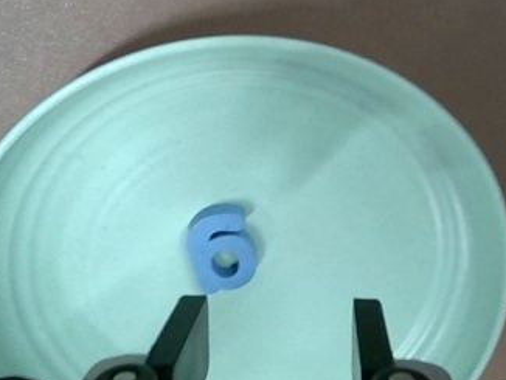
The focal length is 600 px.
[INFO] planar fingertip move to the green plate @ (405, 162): 43mm right, then 42mm up
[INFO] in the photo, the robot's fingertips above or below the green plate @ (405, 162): below
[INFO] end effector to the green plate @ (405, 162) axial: 64mm
